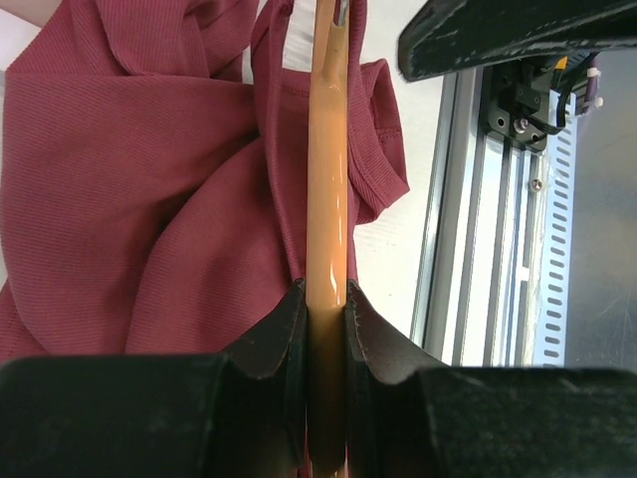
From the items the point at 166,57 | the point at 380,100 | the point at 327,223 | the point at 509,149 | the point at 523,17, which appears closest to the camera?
the point at 523,17

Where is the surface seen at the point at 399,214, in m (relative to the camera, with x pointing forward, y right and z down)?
(0.285, 0.056, -0.018)

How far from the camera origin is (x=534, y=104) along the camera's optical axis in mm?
332

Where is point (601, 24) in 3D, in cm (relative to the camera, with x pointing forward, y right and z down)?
(8.2, 5.9, -4.6)

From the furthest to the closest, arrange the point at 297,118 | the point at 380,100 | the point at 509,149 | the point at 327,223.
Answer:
the point at 509,149
the point at 380,100
the point at 297,118
the point at 327,223

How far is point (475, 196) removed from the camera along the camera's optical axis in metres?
0.317

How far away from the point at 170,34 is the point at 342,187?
13.8 centimetres

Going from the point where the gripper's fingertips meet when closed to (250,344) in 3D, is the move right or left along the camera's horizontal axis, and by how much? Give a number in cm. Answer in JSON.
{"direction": "left", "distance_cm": 1.7}

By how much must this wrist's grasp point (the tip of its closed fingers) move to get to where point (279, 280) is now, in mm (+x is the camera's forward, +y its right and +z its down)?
(67, -26, 3)

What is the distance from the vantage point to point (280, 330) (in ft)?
0.312

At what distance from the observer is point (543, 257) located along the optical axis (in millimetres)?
335

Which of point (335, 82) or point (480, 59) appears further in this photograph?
point (335, 82)

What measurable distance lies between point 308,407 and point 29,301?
14.0 centimetres

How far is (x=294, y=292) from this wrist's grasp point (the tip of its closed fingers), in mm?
23

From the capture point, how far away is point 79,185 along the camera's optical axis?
17.3 cm

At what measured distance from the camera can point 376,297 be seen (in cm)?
26.9

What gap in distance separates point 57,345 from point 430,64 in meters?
0.186

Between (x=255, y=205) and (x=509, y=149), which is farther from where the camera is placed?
(x=509, y=149)

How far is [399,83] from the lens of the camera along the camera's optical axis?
0.986 ft

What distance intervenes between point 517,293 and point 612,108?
0.246 metres

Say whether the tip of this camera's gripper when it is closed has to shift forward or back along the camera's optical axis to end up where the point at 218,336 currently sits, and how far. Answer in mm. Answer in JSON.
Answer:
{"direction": "forward", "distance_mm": 44}

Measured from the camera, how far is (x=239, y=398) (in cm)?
4.5

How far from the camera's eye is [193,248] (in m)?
0.195

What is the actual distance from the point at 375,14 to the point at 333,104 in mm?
229

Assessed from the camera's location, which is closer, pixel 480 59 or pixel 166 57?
pixel 480 59

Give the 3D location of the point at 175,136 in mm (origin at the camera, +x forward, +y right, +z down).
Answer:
(193, -74, -51)

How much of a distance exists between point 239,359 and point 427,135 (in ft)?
0.887
